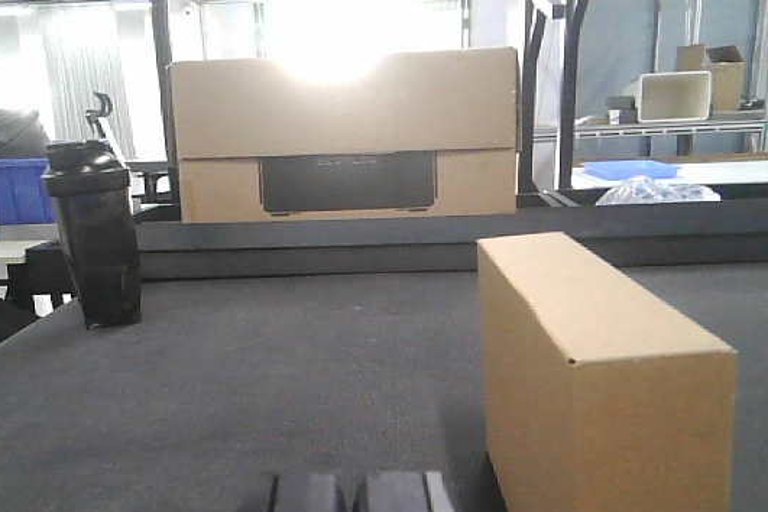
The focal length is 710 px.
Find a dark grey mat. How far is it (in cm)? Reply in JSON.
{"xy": [109, 463], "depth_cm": 49.5}
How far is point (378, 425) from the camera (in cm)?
52.9
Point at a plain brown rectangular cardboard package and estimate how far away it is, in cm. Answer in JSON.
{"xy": [606, 463], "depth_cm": 24.2}
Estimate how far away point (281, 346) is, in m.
0.713
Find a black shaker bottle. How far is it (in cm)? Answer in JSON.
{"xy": [94, 233], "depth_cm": 76.6}
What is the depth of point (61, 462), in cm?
50.2
